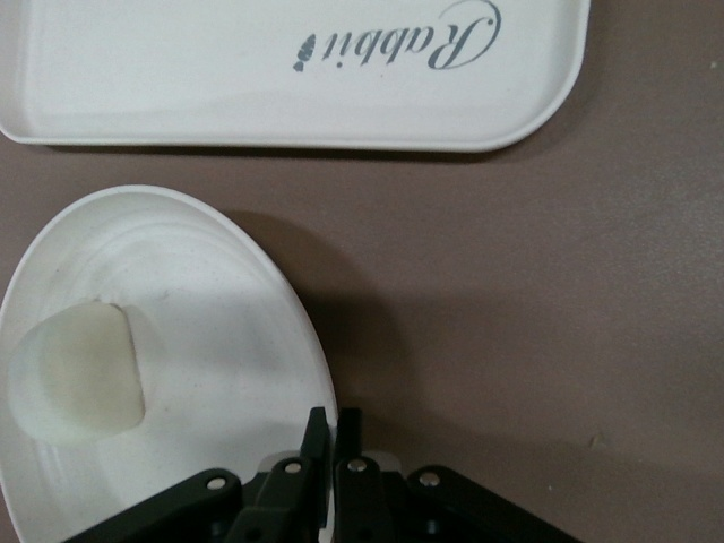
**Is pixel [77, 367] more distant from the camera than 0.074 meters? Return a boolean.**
true

